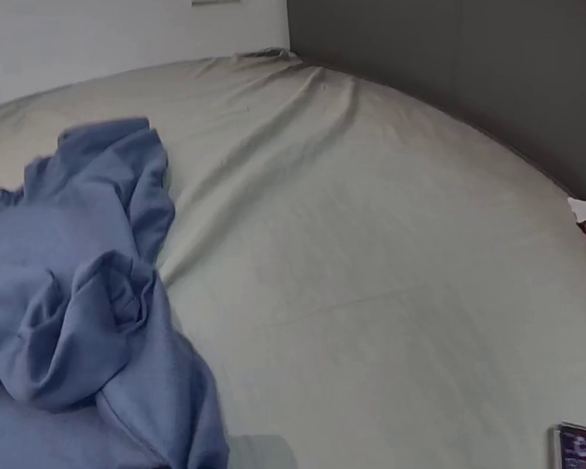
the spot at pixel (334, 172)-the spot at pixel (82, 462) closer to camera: The spot at pixel (82, 462)
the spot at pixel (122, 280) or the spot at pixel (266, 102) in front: The spot at pixel (122, 280)
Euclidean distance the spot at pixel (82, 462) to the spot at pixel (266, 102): 576 mm
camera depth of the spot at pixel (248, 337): 187 mm
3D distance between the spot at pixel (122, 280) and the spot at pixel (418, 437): 185 mm
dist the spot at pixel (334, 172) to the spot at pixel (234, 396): 270 mm
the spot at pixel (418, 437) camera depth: 150 mm
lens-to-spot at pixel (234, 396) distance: 156 mm
